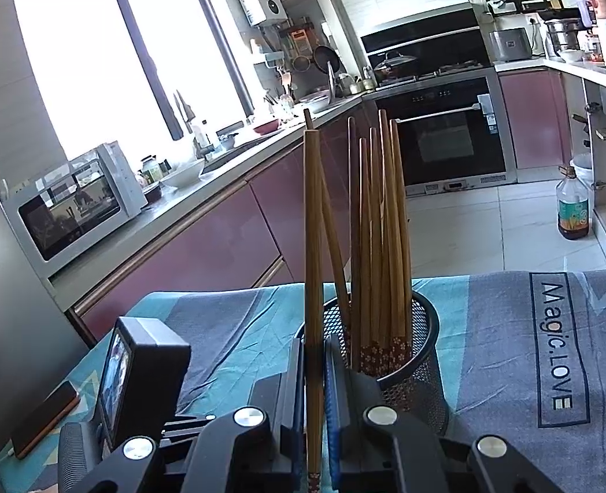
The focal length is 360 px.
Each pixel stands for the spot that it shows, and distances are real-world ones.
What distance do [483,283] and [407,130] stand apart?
206.5cm

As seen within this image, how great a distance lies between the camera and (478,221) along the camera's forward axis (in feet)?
5.81

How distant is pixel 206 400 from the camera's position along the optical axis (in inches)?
12.28

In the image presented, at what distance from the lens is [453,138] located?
2034mm

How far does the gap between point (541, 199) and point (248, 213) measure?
5.450ft

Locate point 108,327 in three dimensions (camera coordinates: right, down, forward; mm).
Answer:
(-429, 175, 686)

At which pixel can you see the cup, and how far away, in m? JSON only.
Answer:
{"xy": [418, 371], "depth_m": 0.165}

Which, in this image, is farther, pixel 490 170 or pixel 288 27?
pixel 288 27

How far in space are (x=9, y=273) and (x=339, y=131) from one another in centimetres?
171.3

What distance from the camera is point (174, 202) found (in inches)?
36.59

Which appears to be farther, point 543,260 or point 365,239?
point 543,260

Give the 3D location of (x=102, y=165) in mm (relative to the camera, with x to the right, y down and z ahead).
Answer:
(-557, -229, 859)

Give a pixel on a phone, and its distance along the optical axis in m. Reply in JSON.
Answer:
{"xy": [42, 419], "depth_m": 0.347}

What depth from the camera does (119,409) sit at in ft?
0.46

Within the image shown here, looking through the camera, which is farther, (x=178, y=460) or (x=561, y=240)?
(x=561, y=240)

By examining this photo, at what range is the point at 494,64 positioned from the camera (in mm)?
1733

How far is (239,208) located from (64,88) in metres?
1.03

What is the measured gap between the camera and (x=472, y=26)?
1.87 meters

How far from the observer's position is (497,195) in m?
1.95
